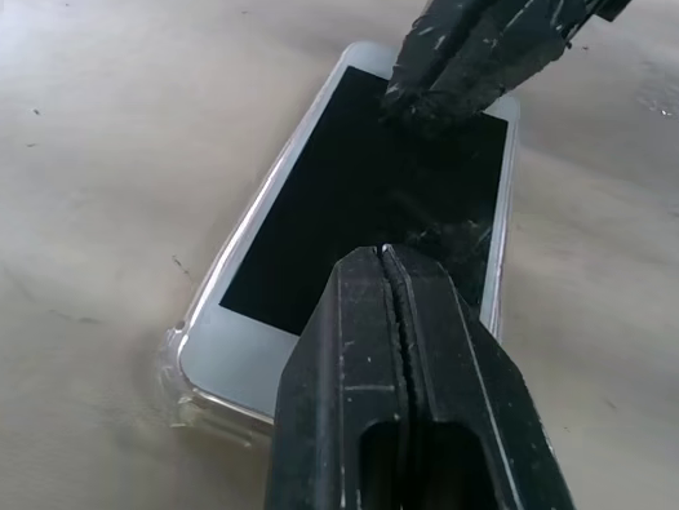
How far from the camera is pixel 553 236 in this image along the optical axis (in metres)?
0.139

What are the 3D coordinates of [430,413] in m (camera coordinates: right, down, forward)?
(0.010, 0.018, 0.057)

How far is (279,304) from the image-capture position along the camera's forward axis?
0.104 meters

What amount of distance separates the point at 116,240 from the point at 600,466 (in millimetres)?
110

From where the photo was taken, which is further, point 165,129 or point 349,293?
point 165,129

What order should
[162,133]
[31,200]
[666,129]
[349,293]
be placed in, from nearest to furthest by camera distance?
1. [349,293]
2. [31,200]
3. [162,133]
4. [666,129]

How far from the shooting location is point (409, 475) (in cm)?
6.2

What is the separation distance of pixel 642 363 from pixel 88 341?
0.397ft

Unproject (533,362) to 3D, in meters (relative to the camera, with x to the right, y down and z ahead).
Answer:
(0.043, 0.024, 0.112)

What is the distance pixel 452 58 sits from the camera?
130mm

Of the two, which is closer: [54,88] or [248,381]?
[248,381]

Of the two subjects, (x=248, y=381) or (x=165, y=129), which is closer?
(x=248, y=381)

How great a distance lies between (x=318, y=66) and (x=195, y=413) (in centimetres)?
12.0

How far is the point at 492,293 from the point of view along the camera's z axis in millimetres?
118

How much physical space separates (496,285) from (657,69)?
0.172 metres

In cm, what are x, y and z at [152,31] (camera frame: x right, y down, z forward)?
(-6.2, -7.4, 16.4)

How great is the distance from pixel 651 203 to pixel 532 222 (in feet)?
0.167

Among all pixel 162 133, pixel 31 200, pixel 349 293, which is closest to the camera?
pixel 349 293

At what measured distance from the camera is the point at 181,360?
3.77 inches

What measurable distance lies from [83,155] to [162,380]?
0.212 ft

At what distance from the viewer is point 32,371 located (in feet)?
0.296

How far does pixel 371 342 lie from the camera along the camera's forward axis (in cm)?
6.5

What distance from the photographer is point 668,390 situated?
4.55 inches
